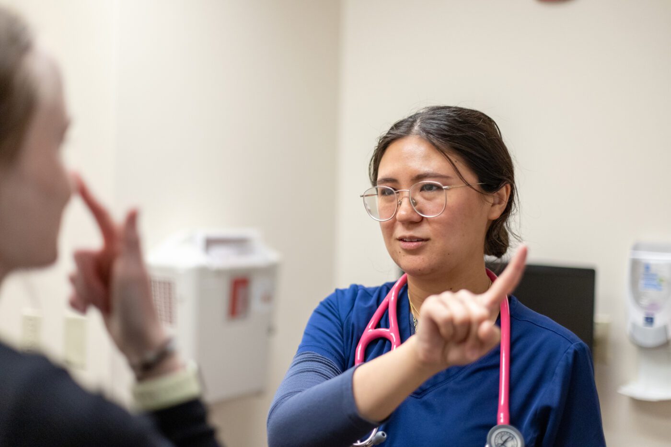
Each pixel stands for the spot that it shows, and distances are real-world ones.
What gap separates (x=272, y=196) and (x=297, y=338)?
0.61 metres

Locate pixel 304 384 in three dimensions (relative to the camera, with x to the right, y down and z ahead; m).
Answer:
(-0.05, 0.27, 1.00)

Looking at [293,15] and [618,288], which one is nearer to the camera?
[618,288]

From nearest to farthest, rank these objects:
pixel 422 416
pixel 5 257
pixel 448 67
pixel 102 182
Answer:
pixel 5 257 < pixel 422 416 < pixel 102 182 < pixel 448 67

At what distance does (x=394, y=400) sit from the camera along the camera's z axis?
809 mm

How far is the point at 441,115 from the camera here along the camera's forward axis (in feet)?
3.96

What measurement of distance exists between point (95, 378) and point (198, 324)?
35cm

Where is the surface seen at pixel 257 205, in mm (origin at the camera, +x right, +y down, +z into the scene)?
(-296, -67, 2244)

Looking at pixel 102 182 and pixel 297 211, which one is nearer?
pixel 102 182

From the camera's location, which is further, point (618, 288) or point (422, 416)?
point (618, 288)

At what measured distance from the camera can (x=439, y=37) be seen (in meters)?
2.22

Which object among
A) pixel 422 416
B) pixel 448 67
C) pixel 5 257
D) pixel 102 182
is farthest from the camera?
pixel 448 67

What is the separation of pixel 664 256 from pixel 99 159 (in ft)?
5.66

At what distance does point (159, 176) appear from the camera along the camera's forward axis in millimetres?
1907

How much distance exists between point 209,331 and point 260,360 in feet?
0.90

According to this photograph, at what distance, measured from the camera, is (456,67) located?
2.17 m

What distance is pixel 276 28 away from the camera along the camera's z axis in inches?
90.6

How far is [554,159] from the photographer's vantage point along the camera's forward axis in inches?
77.4

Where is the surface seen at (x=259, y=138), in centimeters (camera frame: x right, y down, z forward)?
(-29, -32, 224)

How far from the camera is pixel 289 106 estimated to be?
92.8 inches

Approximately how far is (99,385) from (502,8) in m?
1.99

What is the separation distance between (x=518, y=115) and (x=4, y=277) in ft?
6.02

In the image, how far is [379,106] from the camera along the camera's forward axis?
240 cm
